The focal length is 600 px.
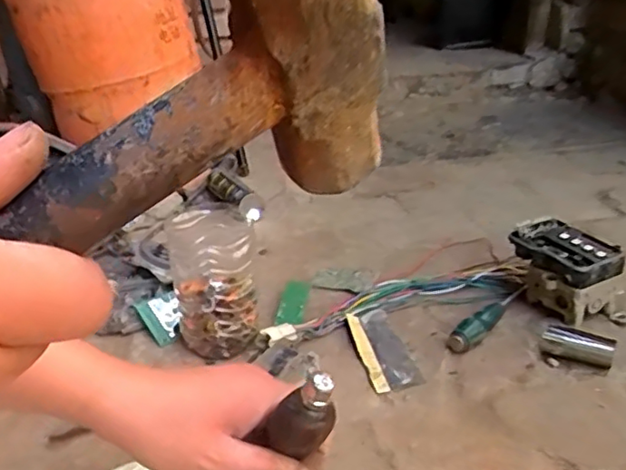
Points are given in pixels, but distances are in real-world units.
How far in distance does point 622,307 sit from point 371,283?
0.316m

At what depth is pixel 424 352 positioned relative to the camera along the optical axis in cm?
70.4

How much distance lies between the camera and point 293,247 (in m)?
1.016

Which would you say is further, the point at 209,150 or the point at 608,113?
the point at 608,113

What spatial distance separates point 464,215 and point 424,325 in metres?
0.319

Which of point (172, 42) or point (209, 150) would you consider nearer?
point (209, 150)

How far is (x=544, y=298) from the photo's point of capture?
0.746m

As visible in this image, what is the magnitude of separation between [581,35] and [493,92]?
0.225 m

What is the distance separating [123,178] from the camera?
16.2 cm

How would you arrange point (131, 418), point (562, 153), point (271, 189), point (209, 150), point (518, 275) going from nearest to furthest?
1. point (209, 150)
2. point (131, 418)
3. point (518, 275)
4. point (562, 153)
5. point (271, 189)

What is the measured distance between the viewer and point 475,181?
1145mm

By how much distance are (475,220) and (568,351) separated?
0.366 metres

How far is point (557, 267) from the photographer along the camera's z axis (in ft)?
2.342

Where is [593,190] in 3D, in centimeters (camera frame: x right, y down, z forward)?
(49.2, -7.8, 106.4)

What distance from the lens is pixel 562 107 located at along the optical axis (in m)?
1.447

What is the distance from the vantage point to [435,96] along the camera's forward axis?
1.595 meters

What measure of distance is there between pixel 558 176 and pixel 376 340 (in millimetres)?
632

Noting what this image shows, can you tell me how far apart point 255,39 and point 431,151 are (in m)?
1.232

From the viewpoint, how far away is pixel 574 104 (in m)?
1.448

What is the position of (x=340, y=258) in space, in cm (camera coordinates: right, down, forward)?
(4.4, 3.7, 96.5)

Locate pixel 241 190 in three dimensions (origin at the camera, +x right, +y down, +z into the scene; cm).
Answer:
(-13.2, -8.2, 110.9)

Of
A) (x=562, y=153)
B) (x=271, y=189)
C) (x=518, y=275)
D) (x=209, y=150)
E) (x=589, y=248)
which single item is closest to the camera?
(x=209, y=150)

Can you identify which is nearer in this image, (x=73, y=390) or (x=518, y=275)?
(x=73, y=390)
